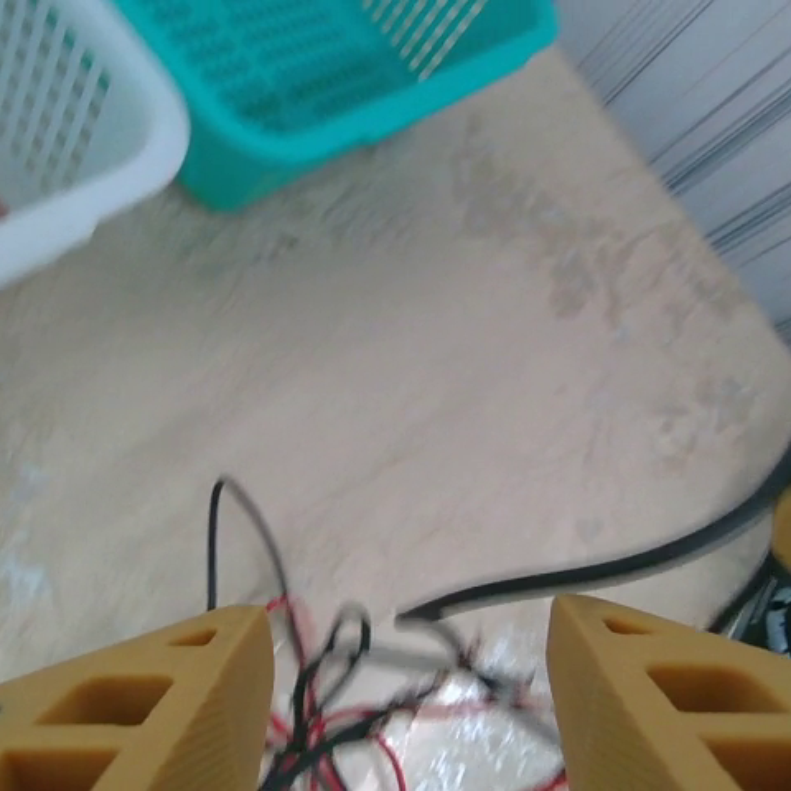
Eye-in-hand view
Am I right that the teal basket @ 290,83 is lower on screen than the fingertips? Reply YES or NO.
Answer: NO.
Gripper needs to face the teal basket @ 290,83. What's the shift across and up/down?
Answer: The move is 7.3cm to the left and 7.0cm up.
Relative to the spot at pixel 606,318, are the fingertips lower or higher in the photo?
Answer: In the photo, the fingertips appear lower than the spot at pixel 606,318.
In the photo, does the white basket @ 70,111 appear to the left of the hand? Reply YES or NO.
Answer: YES
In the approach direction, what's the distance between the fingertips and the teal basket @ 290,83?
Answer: I'd say 38.3cm.
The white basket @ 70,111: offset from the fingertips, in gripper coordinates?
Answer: The hand-frame displacement from the fingertips to the white basket @ 70,111 is 13.9cm to the left, 6.0cm up and 21.8cm forward.
